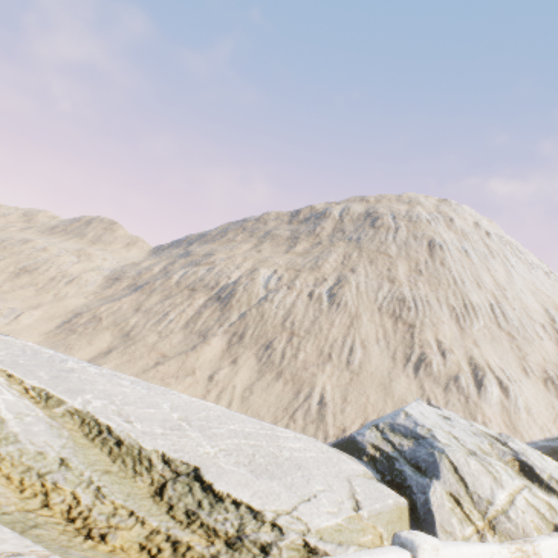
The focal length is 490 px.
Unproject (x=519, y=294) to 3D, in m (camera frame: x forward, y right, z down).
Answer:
(65.89, 34.42, 2.41)

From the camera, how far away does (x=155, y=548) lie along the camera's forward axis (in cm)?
929

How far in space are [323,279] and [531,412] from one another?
99.8 ft

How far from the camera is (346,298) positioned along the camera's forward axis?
2305 inches

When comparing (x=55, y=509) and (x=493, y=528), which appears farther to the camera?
(x=493, y=528)

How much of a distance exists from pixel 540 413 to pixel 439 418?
98.9 ft

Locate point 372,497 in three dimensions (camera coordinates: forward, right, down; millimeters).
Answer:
(12505, 2521, 5826)

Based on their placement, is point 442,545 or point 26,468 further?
point 26,468

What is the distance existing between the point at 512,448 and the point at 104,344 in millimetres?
46312

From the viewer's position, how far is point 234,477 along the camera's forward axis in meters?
11.0

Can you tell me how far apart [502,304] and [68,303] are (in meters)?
57.2

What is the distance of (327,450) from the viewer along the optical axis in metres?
14.2

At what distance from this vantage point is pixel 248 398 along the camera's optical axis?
144 ft

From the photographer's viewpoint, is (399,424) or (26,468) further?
(399,424)

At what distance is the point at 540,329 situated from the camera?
2273 inches

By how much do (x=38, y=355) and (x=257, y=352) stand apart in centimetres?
3877

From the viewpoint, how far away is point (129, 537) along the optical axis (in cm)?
939

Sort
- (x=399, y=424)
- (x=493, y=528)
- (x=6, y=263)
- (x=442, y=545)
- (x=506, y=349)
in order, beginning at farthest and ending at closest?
(x=6, y=263) → (x=506, y=349) → (x=399, y=424) → (x=493, y=528) → (x=442, y=545)

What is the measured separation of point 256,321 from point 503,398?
27344 mm

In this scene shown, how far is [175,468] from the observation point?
10728mm

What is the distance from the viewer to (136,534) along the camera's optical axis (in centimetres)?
942

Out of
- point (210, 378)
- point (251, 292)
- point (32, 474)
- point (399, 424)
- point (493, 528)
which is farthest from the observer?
point (251, 292)

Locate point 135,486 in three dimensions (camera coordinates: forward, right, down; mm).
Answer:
(10323, -2864, 4312)
